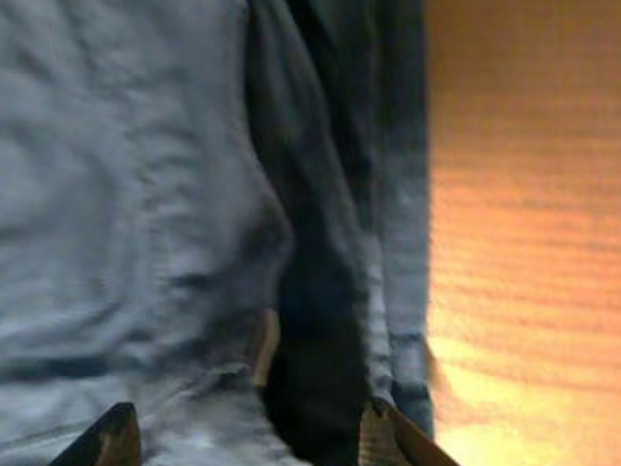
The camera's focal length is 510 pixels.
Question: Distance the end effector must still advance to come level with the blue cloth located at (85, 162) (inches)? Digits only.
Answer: 3.6

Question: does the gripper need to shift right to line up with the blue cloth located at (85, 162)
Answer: no

